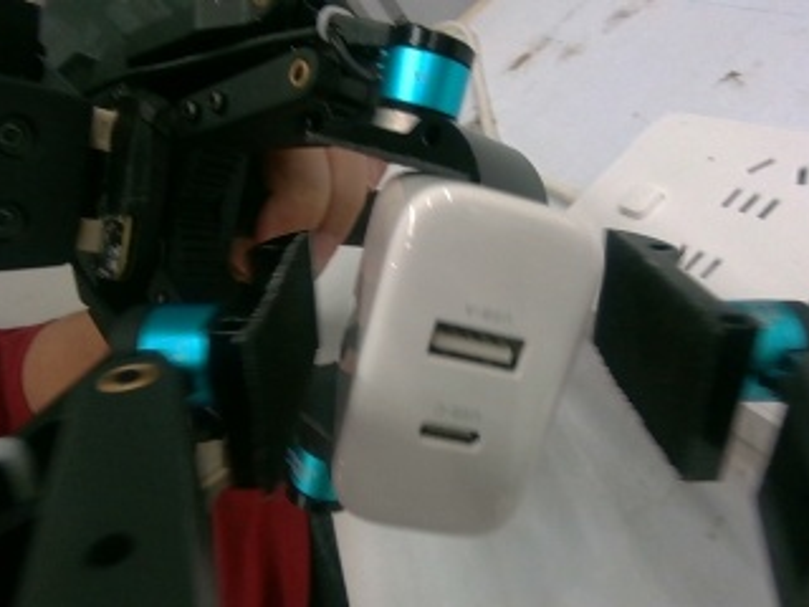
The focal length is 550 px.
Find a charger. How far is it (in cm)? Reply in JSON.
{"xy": [479, 271], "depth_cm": 8.7}
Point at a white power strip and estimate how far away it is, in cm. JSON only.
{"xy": [802, 216], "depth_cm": 15.5}
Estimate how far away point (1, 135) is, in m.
0.11
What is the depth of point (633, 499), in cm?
16.6
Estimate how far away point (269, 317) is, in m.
0.09
